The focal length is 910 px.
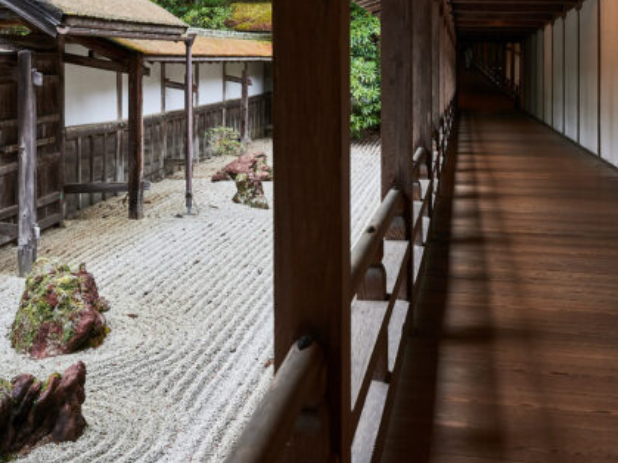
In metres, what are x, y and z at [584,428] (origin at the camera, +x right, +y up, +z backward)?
(0.90, -0.64, -2.97)

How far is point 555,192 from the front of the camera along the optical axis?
8.73 meters

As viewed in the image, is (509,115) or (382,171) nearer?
(382,171)

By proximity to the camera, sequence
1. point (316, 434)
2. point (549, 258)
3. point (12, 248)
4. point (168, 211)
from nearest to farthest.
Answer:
point (316, 434)
point (549, 258)
point (12, 248)
point (168, 211)

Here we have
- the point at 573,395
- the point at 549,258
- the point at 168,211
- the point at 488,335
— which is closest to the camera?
the point at 573,395

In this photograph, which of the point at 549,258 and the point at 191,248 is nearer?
the point at 549,258

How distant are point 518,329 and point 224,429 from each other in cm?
162

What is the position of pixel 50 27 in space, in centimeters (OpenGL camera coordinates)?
(-234, 185, -823)

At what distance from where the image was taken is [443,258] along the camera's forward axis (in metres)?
5.69

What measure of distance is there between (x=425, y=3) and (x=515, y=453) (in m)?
3.90

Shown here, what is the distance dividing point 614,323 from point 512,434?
1480 mm

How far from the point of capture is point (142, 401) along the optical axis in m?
5.18

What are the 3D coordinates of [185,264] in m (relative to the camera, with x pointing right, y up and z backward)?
(-1.20, -0.32, -8.81)

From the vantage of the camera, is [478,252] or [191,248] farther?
[191,248]

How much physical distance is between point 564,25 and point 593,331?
520 inches

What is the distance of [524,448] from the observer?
2.82 meters

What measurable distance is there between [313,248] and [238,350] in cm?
444

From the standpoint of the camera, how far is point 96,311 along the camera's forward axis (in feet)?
20.8

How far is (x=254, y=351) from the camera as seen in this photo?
603 cm

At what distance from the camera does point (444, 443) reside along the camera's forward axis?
2.87 metres

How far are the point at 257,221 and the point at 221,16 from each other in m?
11.2

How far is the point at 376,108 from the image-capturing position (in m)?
21.7

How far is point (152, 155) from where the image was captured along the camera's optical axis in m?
14.4
